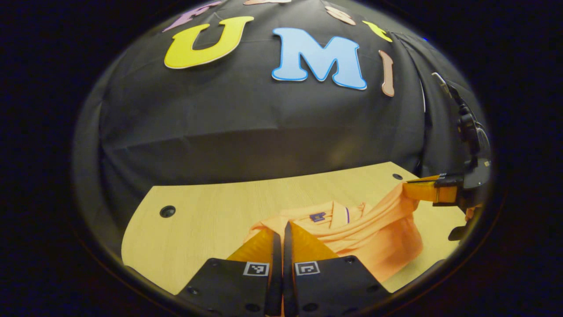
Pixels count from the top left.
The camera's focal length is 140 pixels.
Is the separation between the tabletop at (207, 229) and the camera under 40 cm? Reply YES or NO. YES
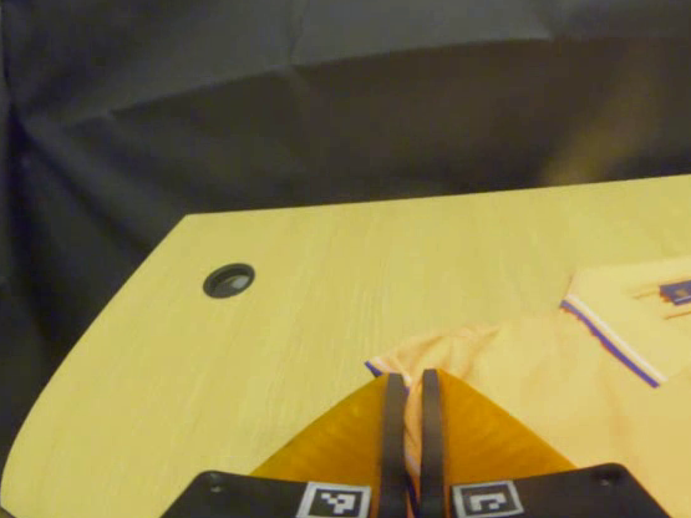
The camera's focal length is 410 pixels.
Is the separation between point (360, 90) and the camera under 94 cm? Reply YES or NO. YES
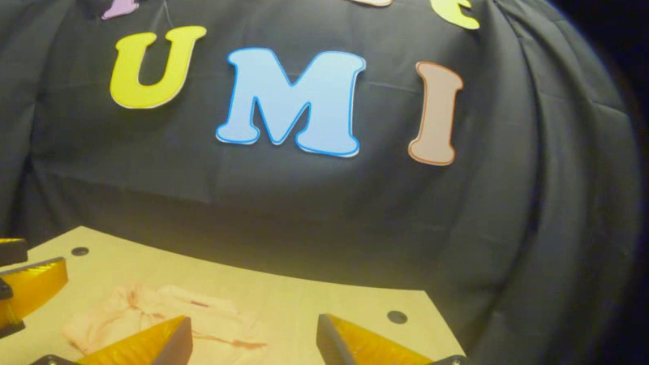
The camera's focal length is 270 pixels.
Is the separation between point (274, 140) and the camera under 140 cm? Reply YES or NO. YES
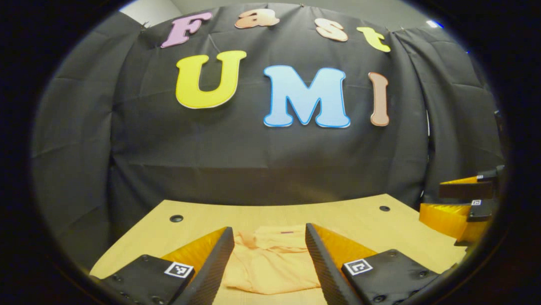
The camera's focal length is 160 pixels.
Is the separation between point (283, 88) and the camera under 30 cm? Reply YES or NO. NO
